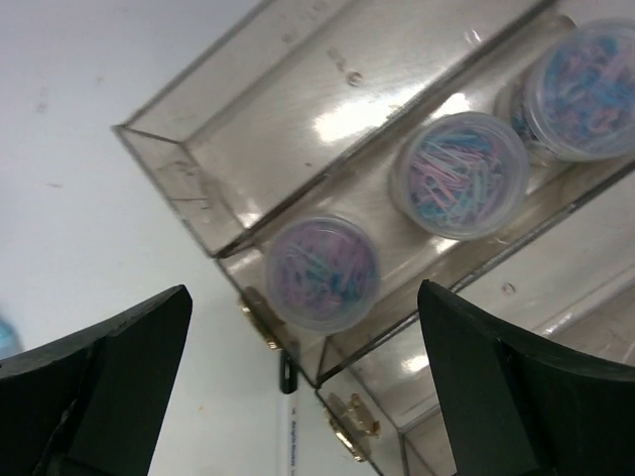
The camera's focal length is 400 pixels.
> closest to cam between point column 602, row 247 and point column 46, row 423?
Point column 46, row 423
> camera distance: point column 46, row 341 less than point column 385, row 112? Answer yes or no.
No
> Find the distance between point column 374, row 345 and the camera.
25.0 centimetres
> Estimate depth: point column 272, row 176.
24.6 centimetres
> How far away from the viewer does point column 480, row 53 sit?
22.5 centimetres
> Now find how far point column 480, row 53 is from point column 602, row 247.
13.2 centimetres
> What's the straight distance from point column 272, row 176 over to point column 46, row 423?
19.0 centimetres
